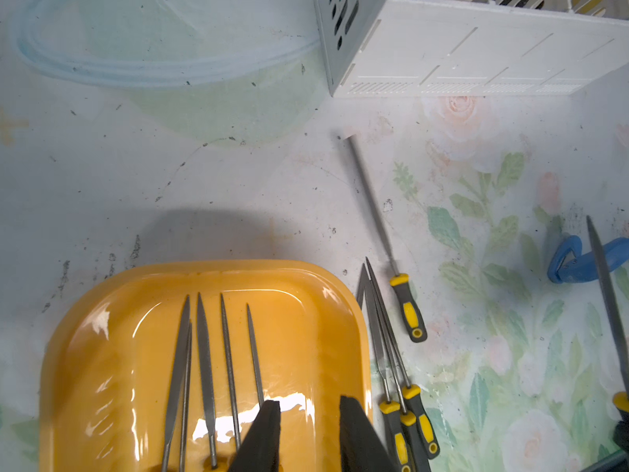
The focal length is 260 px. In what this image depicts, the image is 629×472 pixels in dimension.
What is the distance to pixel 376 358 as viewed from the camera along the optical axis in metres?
0.232

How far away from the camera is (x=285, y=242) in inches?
8.71

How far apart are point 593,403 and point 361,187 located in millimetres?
378

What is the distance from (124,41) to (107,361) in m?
0.214

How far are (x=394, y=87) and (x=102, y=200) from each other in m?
0.255

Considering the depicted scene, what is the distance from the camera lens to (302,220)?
22.8cm

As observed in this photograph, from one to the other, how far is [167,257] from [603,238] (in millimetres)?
505

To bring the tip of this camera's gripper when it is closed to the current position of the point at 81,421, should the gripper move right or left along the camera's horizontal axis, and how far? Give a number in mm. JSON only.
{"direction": "left", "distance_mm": 122}

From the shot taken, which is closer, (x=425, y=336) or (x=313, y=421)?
(x=313, y=421)

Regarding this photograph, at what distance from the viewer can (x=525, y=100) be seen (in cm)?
32.6

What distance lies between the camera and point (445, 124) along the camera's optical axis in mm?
287

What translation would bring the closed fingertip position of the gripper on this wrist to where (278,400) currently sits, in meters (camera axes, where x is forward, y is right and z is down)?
(0.110, -0.027, 0.066)

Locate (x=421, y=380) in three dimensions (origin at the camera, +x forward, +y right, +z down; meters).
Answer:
(0.245, 0.101, 0.129)

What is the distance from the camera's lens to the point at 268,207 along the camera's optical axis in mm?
220

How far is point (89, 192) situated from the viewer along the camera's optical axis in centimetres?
18.4

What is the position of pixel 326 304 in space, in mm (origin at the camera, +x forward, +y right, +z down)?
(193, 8, 48)

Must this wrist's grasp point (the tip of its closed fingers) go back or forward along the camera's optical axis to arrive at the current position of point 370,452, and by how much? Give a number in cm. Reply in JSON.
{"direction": "back", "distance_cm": 2.9}

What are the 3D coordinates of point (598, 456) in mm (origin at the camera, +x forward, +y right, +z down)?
(308, 342, 247)

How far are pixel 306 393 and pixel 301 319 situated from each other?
0.184 feet

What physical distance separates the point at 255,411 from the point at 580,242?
1.322ft

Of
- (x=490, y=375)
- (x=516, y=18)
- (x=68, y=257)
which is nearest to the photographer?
(x=68, y=257)

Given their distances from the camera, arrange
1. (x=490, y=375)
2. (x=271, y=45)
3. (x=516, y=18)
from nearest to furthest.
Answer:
(x=516, y=18) → (x=271, y=45) → (x=490, y=375)

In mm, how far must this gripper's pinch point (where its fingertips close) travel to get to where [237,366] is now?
125

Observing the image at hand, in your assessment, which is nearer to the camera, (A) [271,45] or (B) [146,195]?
(B) [146,195]

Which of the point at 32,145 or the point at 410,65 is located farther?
the point at 410,65

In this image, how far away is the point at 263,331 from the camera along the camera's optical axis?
0.674 ft

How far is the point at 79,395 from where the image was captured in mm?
131
